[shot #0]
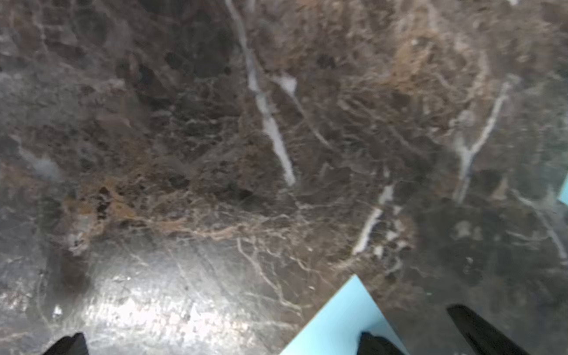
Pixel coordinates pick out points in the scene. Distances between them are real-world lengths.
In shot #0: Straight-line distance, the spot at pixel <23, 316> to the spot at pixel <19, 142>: 2.4 inches.
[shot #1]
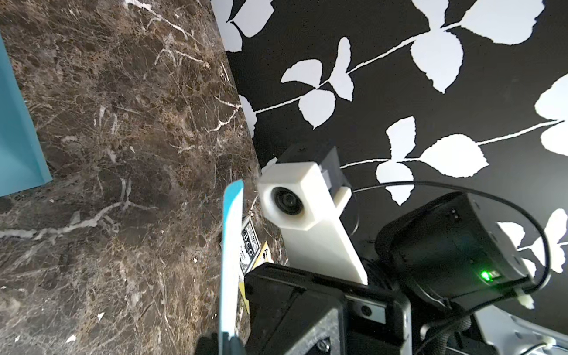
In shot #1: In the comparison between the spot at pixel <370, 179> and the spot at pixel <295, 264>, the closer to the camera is the spot at pixel <295, 264>.
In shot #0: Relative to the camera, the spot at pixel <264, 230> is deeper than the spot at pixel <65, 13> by 2.0 inches.
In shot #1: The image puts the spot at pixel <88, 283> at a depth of 8.8 inches.
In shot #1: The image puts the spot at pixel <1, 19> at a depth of 7.8 inches.
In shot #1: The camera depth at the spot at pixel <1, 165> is 7.0 inches.
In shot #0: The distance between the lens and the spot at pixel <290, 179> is 5.4 inches.
